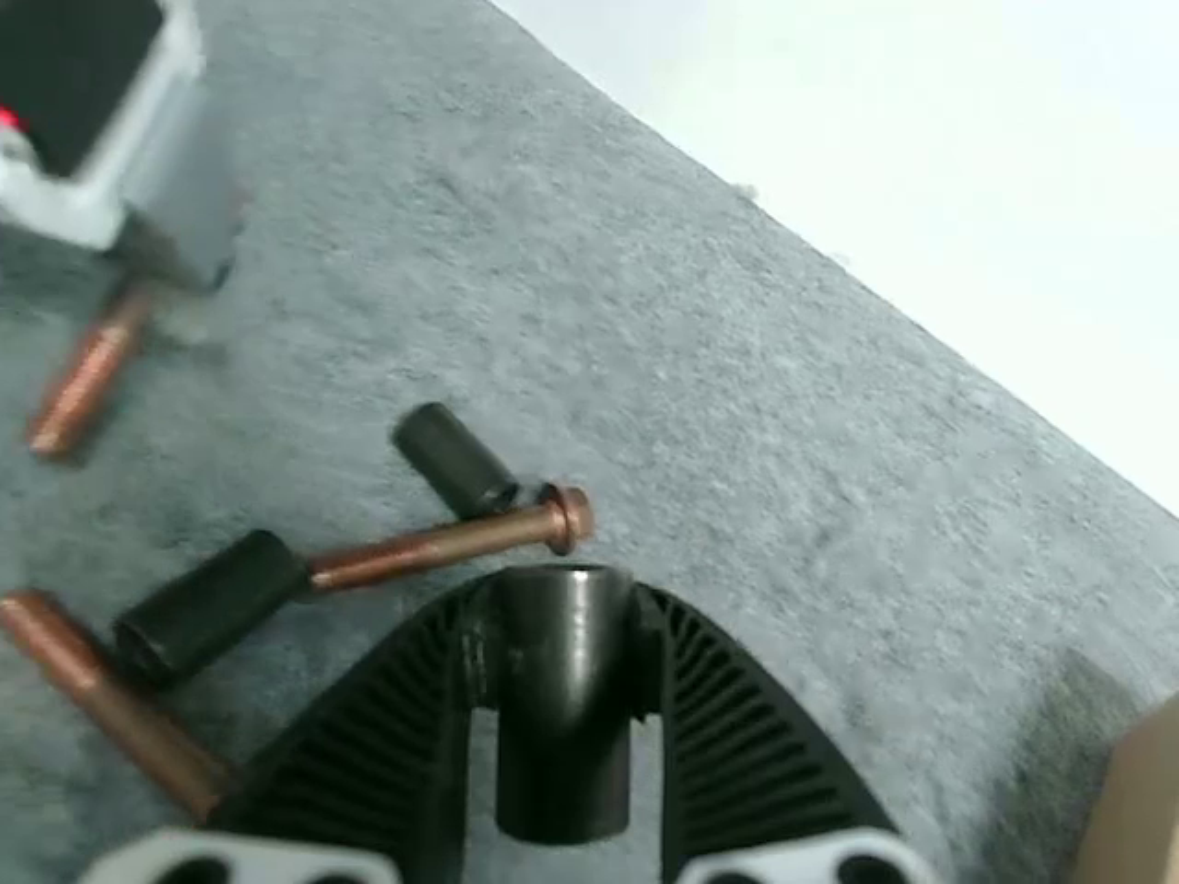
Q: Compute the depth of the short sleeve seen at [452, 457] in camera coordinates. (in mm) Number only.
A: 220
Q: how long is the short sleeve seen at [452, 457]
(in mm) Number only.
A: 37
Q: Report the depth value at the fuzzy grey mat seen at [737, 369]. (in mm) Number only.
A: 330
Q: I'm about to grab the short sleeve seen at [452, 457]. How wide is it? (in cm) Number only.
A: 1.8
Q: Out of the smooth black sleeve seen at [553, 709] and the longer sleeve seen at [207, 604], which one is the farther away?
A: longer sleeve
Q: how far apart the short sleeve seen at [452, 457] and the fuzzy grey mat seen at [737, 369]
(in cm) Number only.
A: 14.8
